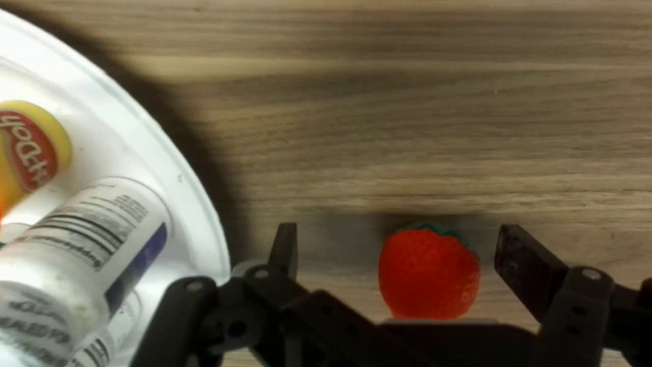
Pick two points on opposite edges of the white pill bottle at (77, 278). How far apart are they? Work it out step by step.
Real span ~ 4.4 cm
Edges: (29, 229), (113, 315)
Span in the image = sqrt((113 - 29)**2 + (315 - 229)**2) = 120 px
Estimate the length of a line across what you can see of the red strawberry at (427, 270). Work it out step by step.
Real span ~ 4.4 cm
Edges: (378, 269), (479, 273)
Span in the image = sqrt((479 - 378)**2 + (273 - 269)**2) = 101 px
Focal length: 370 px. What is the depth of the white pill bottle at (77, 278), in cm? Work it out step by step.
Distance = focal length * real span / span in the image = 370 * 4.4 / 120 = 13.6 cm
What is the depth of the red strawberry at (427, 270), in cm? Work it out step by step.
Distance = focal length * real span / span in the image = 370 * 4.4 / 101 = 16.1 cm
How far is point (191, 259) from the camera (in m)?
0.174
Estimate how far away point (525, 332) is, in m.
0.093
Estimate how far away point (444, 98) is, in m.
0.152
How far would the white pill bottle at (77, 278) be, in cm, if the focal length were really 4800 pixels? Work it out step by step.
Distance = focal length * real span / span in the image = 4800 * 4.4 / 120 = 176.0 cm
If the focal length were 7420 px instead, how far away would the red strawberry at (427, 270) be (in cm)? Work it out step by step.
Distance = focal length * real span / span in the image = 7420 * 4.4 / 101 = 323.2 cm
